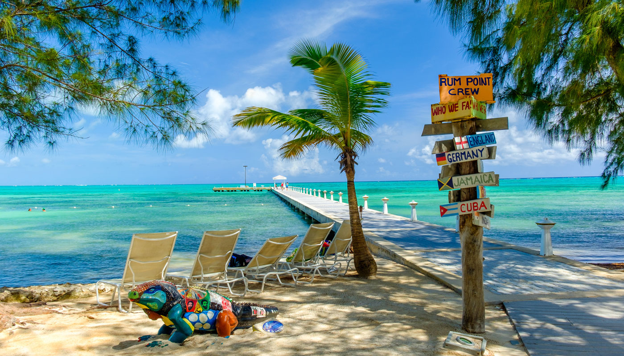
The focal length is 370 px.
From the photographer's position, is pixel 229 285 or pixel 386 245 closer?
pixel 229 285

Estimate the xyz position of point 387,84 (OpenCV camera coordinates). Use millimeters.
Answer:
(1146, -1431, 5715)

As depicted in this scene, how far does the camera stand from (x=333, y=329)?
3.53m

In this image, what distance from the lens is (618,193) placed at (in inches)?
2085

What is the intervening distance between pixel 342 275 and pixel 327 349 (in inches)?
123

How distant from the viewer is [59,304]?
184 inches

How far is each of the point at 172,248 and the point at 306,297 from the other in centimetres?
180

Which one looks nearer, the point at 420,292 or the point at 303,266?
the point at 420,292

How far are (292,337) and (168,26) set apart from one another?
14.1ft

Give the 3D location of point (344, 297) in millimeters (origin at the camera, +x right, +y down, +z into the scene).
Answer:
(411, 1500, 4695)

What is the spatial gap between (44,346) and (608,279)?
6.58 m

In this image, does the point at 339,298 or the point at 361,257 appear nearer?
the point at 339,298

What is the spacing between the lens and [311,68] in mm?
5793

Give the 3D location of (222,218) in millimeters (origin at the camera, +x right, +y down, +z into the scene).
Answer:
(-5699, 2572, 23891)

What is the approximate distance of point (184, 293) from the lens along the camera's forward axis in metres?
3.25

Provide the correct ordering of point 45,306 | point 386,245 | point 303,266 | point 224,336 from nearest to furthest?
point 224,336
point 45,306
point 303,266
point 386,245

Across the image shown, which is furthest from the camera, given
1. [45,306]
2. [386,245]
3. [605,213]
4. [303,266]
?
[605,213]

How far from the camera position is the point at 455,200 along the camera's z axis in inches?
136

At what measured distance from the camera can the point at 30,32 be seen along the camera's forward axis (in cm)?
442

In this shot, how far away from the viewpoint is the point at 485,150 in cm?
329

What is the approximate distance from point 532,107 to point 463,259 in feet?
16.5

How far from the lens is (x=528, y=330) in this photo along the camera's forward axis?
11.0 ft

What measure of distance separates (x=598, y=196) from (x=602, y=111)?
49.3 metres
